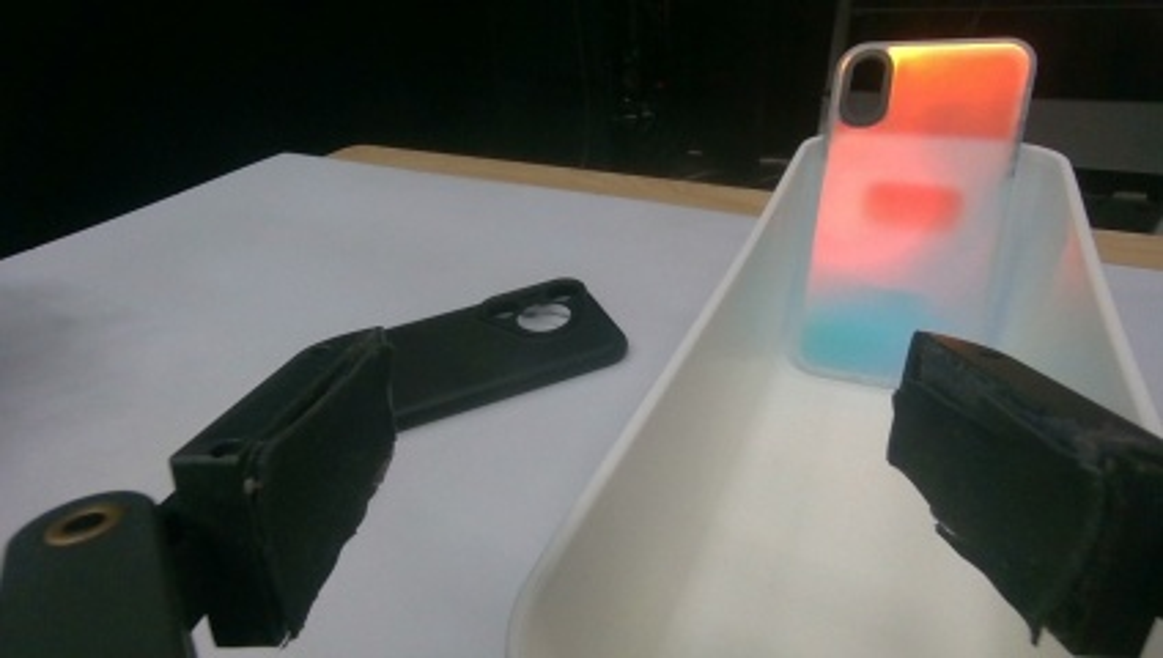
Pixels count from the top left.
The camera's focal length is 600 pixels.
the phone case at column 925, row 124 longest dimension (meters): 0.145
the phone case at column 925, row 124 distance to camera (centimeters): 25.1
